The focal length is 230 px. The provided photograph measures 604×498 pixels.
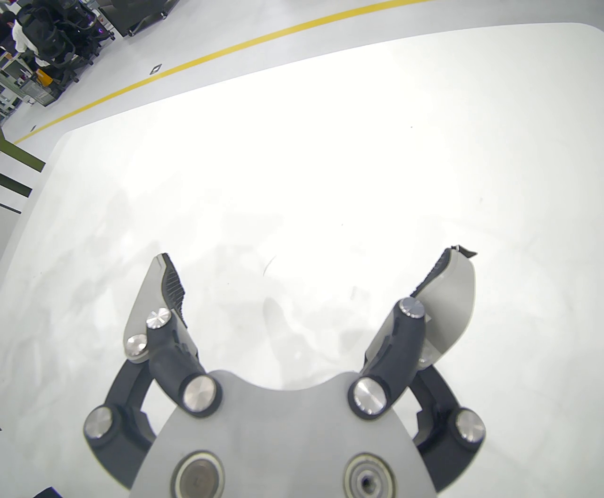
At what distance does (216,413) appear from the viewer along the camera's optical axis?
5.5 centimetres

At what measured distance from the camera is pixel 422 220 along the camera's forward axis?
0.613 feet

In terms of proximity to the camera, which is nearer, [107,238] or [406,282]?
[406,282]

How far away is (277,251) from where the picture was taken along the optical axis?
0.735ft

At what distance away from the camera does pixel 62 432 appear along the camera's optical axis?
24.2 centimetres

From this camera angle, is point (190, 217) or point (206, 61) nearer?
point (190, 217)

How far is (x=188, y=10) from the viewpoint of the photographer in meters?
2.435

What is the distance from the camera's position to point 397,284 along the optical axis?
0.584 feet

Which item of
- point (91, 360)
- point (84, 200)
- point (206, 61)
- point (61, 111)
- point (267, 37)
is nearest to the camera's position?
point (91, 360)

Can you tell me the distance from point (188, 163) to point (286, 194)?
168 mm

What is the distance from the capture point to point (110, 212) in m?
0.343

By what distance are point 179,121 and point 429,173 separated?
369mm

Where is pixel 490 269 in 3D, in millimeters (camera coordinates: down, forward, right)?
(22, 158, 147)

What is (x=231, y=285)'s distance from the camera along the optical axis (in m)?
0.229

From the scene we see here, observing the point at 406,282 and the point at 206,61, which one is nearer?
the point at 406,282

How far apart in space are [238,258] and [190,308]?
0.074 m

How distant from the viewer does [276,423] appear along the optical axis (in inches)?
2.12

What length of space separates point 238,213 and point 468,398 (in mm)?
253

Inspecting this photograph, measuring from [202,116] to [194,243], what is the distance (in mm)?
209

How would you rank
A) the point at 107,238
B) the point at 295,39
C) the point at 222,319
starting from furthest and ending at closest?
1. the point at 295,39
2. the point at 107,238
3. the point at 222,319

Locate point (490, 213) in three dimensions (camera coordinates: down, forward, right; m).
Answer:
(-0.021, 0.170, 0.157)

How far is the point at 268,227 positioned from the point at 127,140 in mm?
359

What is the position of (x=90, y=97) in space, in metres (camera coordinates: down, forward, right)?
(-1.719, 2.565, -2.451)
